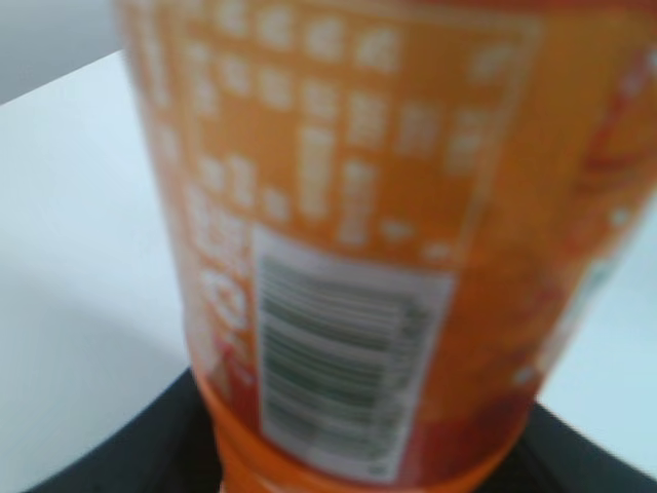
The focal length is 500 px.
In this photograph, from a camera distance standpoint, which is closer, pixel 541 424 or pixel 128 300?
pixel 541 424

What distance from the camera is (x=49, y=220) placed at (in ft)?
0.84

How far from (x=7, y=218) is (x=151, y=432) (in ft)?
0.73

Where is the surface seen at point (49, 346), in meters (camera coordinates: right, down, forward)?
(-0.110, 0.046, 0.201)

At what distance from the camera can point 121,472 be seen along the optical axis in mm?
70

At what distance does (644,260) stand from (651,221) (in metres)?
0.03

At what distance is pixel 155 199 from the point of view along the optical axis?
0.28 m

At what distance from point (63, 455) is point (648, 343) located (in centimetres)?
23.0

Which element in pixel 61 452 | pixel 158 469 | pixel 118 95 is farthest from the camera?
pixel 118 95

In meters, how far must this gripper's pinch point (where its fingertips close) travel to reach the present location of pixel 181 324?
0.11

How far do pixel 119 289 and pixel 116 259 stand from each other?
0.02 meters

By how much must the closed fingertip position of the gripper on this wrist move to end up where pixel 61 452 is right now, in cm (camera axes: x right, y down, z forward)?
(-9.2, 3.9, 5.0)

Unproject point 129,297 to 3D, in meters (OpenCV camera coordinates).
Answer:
(-0.087, 0.030, 0.222)

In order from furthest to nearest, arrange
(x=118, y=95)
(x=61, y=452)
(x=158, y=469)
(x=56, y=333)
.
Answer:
(x=118, y=95) → (x=56, y=333) → (x=61, y=452) → (x=158, y=469)

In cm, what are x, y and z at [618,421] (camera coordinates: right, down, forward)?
(10.7, 7.1, 18.8)

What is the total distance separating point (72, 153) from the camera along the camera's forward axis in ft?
0.99

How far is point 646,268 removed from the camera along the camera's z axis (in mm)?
250

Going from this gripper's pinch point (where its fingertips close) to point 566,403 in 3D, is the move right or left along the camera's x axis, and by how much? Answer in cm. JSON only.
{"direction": "right", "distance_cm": 8.7}

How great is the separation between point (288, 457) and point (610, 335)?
0.662 feet

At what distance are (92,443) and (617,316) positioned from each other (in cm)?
21.8

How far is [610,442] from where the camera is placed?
0.598 ft

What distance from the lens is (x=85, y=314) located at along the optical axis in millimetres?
213

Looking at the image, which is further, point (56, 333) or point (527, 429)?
point (56, 333)

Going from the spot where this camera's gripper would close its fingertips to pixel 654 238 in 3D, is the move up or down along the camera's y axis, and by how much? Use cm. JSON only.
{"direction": "up", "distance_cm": 3.1}

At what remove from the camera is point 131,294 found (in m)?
0.22

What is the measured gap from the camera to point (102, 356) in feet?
0.65
